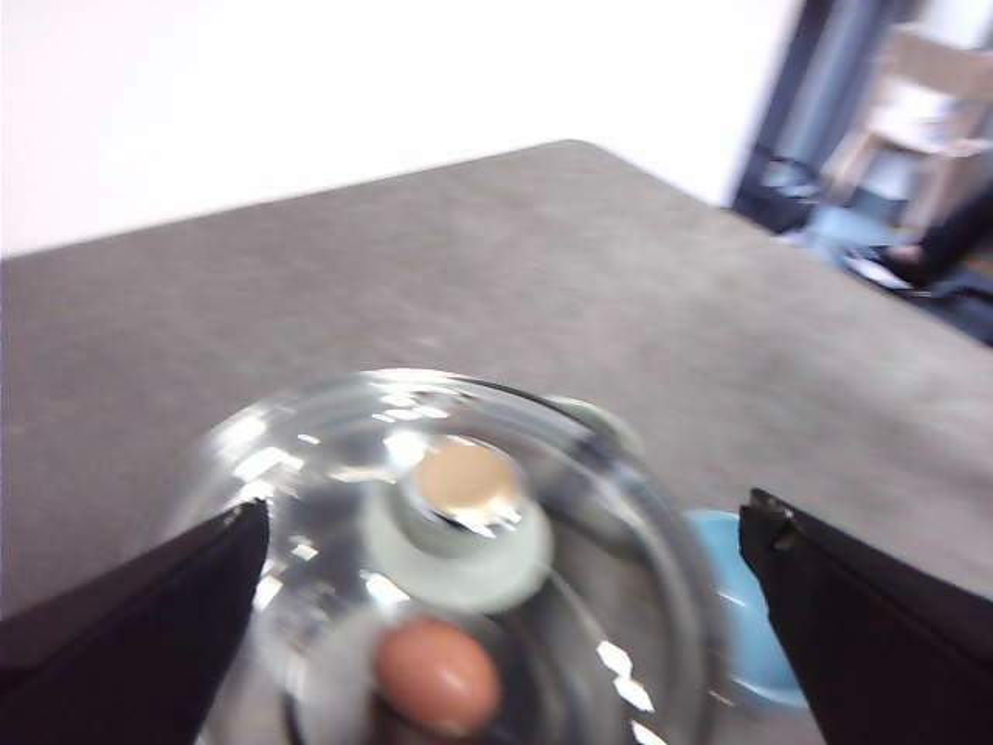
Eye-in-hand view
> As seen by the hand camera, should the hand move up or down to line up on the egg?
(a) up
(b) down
b
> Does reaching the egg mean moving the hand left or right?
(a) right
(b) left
b
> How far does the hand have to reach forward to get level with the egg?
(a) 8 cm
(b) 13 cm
b
